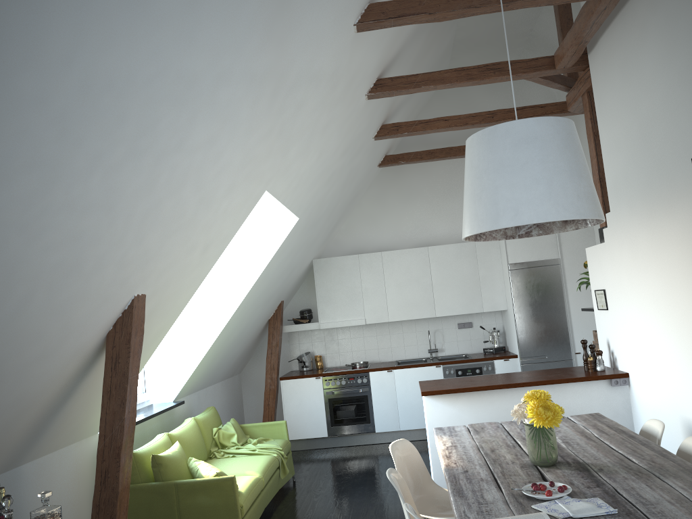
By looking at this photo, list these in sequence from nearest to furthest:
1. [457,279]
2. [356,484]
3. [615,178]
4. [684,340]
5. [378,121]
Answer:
1. [684,340]
2. [615,178]
3. [356,484]
4. [378,121]
5. [457,279]

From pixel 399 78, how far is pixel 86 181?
136 inches

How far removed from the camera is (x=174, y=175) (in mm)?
2980

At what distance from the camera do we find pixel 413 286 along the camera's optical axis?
7663 millimetres

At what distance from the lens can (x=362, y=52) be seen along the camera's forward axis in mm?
4429

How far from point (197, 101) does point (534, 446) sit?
2.31 metres

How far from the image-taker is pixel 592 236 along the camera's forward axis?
23.7ft

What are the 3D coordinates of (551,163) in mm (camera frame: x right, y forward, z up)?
(949, 2764, 441)

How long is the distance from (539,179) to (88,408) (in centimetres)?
311

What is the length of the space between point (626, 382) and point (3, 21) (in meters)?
4.84

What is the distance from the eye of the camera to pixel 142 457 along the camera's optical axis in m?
4.25

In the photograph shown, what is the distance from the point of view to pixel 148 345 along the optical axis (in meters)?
4.18

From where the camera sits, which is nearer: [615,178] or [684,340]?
[684,340]

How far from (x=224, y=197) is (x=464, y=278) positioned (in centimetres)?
451

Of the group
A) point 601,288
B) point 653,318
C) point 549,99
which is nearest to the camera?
point 653,318

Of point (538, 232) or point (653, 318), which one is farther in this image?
point (653, 318)

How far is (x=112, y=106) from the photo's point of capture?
221cm

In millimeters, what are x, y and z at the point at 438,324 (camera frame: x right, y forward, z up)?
(1240, 8054, -867)

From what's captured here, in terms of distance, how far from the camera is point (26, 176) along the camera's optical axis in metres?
2.03

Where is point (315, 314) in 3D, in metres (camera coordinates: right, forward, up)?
(-0.42, 8.21, -0.75)

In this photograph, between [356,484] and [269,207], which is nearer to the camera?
[269,207]

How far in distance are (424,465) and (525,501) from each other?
1.41 meters

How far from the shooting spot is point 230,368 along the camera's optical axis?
7358mm
